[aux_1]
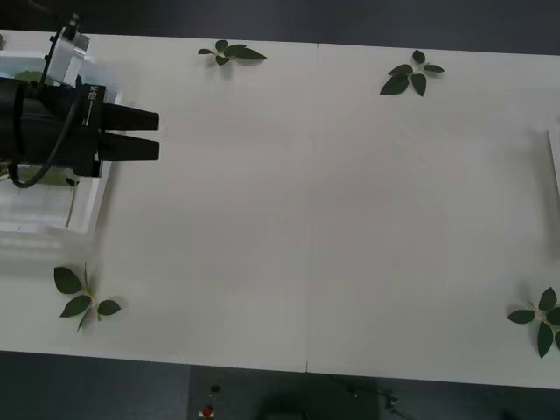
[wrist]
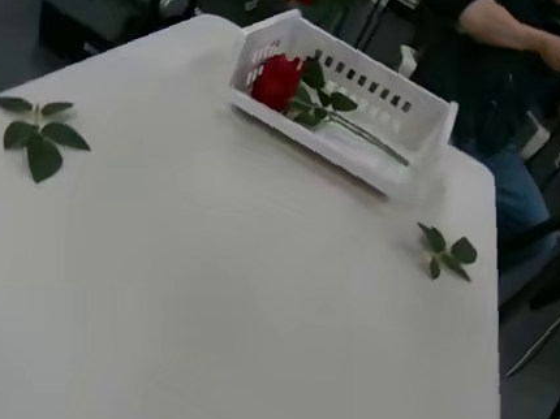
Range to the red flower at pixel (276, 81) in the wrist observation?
81.6 centimetres
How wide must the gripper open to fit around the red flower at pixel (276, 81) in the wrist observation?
6.2 centimetres
